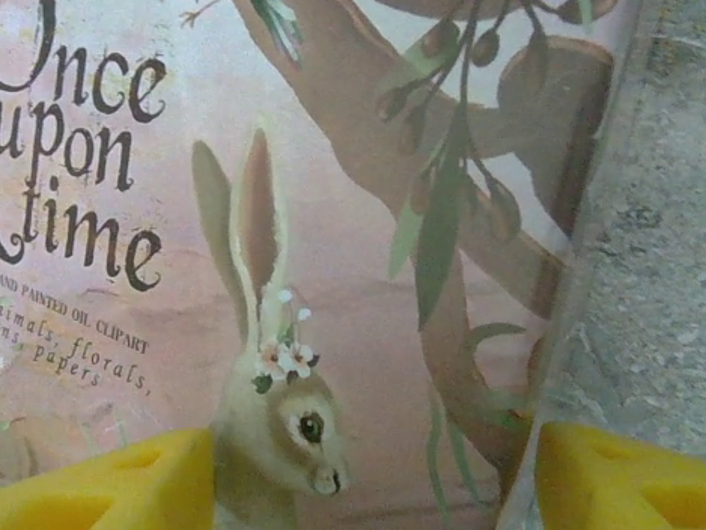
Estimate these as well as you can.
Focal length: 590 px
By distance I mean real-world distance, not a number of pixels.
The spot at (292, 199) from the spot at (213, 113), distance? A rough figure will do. 2 cm.
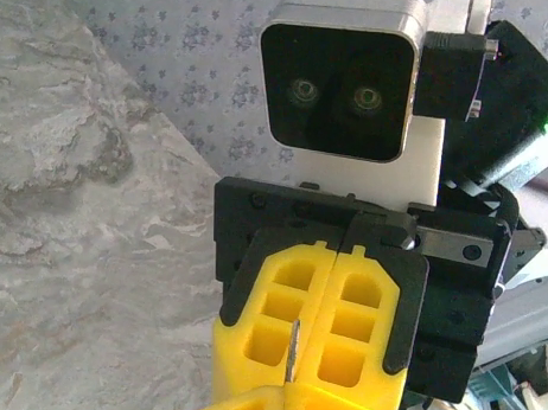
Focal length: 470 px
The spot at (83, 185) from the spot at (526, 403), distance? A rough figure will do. 131 cm.
